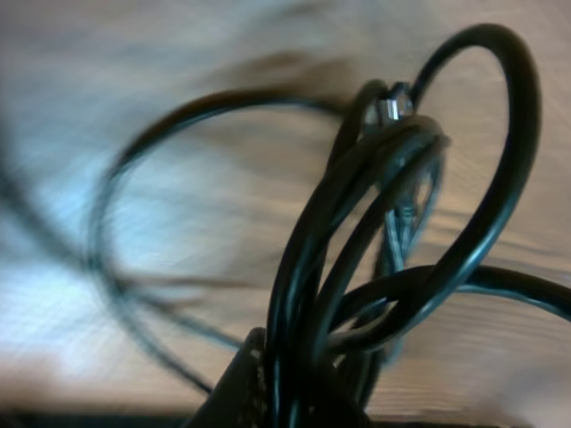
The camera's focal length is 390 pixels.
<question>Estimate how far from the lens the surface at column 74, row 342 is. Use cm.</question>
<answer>18.9 cm, roughly.</answer>
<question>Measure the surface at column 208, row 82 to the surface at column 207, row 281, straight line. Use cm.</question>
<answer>Looks like 9.6 cm.</answer>
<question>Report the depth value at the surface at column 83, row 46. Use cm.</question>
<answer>Roughly 11.7 cm.</answer>
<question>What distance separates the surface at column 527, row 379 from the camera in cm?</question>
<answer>37.6 cm or so.</answer>
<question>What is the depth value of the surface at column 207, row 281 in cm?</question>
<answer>It's about 18.7 cm away.</answer>
